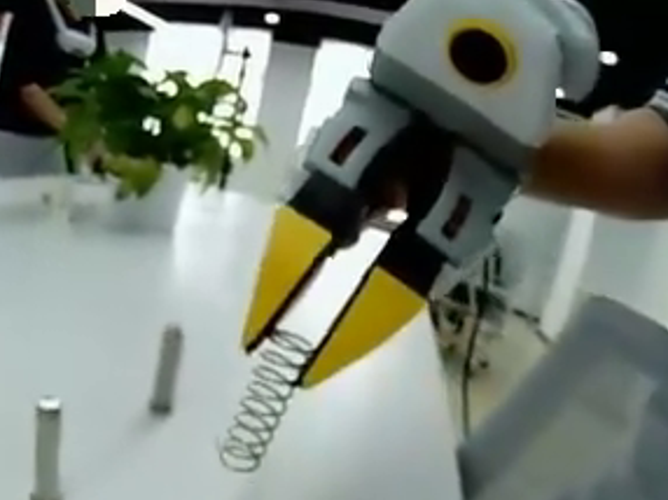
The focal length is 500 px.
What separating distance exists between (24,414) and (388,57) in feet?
0.891

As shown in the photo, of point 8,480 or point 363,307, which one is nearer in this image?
point 363,307

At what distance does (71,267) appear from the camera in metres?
0.540

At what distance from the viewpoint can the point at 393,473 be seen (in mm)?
301

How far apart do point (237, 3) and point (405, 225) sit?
5312 millimetres

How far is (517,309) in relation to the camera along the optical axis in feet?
15.080

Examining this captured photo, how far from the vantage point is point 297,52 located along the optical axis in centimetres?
504.4

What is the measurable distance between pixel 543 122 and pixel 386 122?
0.214 feet

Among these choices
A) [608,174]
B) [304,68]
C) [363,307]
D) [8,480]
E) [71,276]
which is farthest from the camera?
[304,68]

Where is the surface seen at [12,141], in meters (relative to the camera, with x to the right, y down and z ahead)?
(-0.938, -0.379, 1.260)

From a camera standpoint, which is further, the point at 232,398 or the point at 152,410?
the point at 232,398

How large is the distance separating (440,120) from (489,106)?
0.026m

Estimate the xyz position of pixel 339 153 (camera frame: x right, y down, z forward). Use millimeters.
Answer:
(3, -38, 191)

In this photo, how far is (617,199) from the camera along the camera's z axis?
1.097ft

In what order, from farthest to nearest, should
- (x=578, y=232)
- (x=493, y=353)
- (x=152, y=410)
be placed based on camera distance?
(x=578, y=232)
(x=493, y=353)
(x=152, y=410)

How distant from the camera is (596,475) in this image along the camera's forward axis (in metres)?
0.272

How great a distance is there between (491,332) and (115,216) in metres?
3.514

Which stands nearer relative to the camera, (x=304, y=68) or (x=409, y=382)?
(x=409, y=382)

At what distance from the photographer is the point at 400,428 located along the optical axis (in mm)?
368

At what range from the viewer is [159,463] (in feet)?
0.786

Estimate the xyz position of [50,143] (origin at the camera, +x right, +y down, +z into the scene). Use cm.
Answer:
(-84.8, -36.9, 134.1)

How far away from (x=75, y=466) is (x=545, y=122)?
27.3 centimetres

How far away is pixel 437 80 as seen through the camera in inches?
7.47
